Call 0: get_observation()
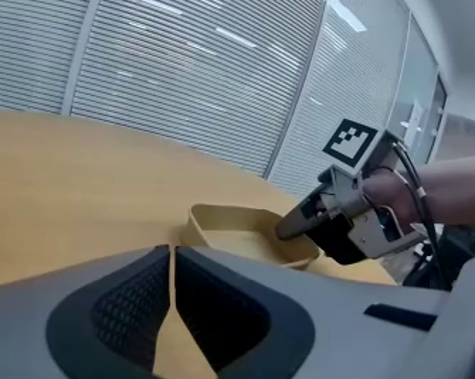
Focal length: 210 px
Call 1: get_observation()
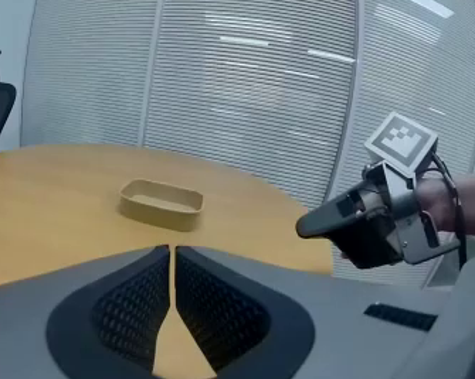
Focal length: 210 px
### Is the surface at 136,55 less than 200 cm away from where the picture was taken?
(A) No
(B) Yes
B

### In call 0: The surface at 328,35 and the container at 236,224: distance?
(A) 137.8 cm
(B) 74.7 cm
A

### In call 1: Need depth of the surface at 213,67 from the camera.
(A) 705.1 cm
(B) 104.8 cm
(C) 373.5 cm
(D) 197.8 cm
B

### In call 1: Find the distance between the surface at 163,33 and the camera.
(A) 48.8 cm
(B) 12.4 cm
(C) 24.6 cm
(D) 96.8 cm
D

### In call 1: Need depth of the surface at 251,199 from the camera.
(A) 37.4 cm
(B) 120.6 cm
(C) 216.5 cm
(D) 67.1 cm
D

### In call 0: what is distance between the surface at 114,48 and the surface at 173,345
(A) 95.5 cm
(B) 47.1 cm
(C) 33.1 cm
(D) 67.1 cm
A

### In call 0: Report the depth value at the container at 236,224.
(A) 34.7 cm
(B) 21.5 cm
A

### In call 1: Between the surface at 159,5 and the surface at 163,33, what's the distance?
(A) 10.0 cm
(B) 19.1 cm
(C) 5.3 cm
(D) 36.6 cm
B

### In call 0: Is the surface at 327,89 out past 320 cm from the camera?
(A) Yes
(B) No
B

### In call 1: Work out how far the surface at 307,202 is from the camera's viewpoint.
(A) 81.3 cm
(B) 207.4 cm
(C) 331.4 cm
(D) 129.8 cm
D

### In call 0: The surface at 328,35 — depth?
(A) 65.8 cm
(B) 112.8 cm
B

